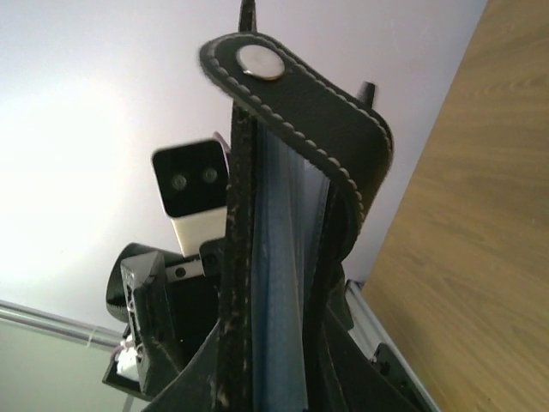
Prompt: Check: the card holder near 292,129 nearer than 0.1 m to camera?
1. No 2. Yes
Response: 2

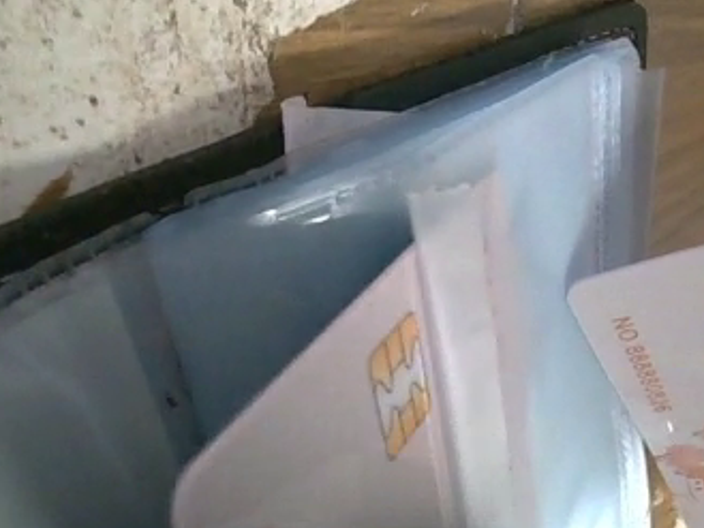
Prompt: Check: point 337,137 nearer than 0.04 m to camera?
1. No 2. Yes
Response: 1

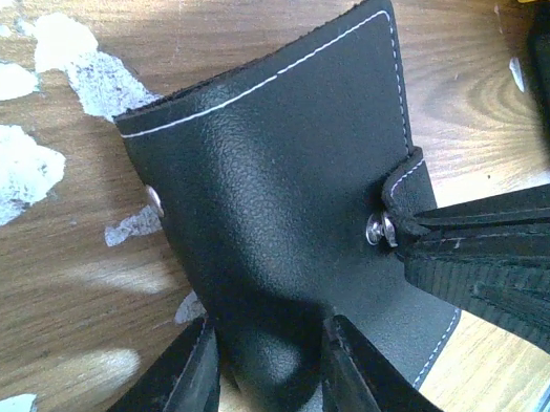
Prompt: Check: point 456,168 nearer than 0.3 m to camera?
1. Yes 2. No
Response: 1

